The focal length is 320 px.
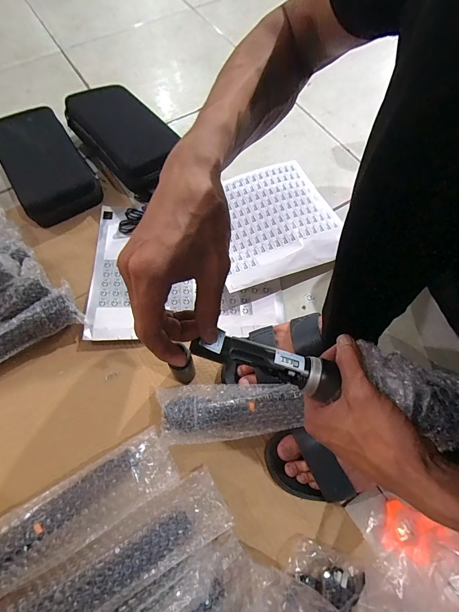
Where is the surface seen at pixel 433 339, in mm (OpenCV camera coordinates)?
(333, 56, 517)

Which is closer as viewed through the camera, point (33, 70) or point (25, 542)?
point (25, 542)

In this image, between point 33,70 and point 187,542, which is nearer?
point 187,542

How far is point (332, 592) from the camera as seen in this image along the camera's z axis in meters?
0.35

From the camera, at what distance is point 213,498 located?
383 millimetres

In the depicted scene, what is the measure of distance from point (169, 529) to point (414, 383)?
0.32 m

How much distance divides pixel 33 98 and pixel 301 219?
0.68 m

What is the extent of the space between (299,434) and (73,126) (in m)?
0.71

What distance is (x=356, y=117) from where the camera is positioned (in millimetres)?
741

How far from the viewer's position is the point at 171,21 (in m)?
0.89

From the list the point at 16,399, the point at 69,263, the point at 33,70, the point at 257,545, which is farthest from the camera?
the point at 33,70

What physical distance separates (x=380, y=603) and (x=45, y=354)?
1.738 feet

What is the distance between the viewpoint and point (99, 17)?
34.44 inches

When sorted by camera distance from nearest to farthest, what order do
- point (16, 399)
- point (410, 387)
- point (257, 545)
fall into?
point (410, 387) < point (257, 545) < point (16, 399)

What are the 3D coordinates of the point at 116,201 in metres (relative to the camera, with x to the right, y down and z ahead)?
(-0.218, -0.200, 0.628)

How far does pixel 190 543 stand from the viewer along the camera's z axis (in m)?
0.36

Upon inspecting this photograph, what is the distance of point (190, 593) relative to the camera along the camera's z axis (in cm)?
31.8

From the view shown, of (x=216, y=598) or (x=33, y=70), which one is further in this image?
(x=33, y=70)

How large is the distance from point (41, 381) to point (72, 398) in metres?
0.05

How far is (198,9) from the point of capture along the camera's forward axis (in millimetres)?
915

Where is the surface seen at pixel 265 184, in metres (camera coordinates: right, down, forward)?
(0.072, -0.240, 0.647)

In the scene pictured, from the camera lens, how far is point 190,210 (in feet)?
0.68

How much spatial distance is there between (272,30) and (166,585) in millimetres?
567
